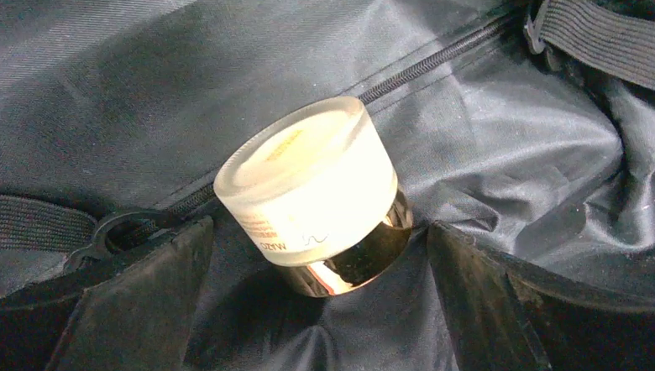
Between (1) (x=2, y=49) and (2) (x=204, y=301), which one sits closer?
(1) (x=2, y=49)

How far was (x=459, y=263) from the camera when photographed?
118mm

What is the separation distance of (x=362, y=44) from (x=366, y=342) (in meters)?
0.116

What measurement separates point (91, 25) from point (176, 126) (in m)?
0.039

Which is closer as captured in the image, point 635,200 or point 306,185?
point 306,185

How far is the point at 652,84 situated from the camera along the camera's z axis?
0.474ft

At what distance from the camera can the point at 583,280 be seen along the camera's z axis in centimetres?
18.1

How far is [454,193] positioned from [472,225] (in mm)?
15

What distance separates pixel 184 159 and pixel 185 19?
0.049m

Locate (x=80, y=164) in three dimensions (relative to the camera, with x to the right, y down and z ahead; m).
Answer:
(-0.086, -0.007, 0.125)

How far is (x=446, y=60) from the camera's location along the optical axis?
0.149m

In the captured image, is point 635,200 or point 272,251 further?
point 635,200

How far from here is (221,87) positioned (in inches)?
5.07

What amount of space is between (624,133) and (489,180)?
0.204 feet

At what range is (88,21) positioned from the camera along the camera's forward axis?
0.350 ft

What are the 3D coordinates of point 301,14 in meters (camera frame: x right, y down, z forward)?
(-0.009, -0.060, 0.127)

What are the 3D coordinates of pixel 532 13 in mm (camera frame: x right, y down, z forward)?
(79, -66, 139)

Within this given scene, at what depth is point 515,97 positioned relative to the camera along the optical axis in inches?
6.08

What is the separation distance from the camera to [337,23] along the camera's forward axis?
5.25 inches

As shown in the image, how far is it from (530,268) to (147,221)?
131 millimetres

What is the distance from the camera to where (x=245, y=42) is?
0.125 metres

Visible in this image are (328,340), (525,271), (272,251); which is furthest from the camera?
(328,340)

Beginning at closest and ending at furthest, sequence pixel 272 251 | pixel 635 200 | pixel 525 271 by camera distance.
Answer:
pixel 525 271 → pixel 272 251 → pixel 635 200
